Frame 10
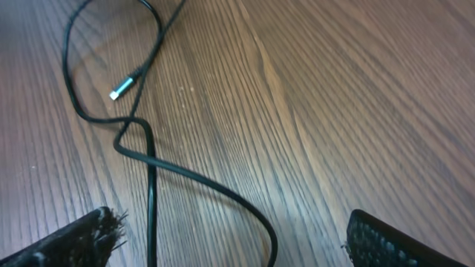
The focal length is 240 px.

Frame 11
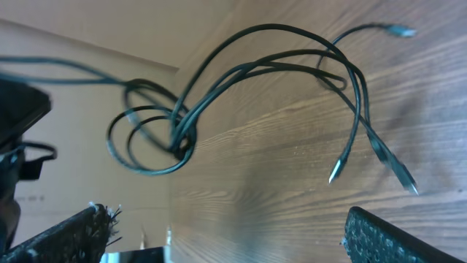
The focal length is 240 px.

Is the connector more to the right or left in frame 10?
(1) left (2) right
(1) left
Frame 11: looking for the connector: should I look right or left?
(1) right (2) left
(1) right
